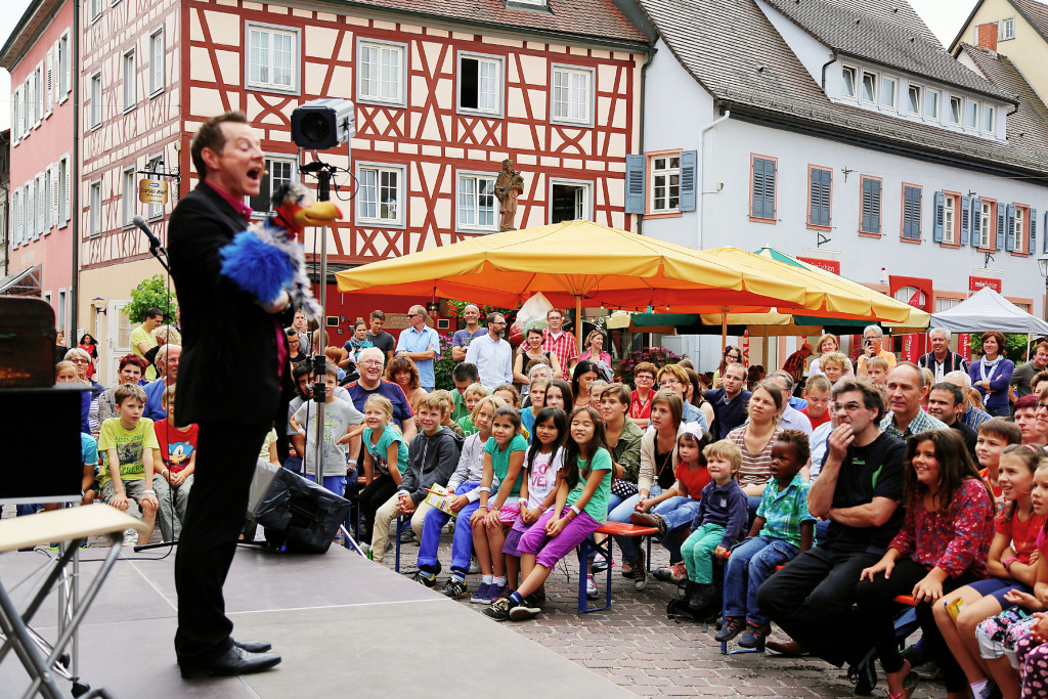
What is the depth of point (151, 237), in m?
5.855
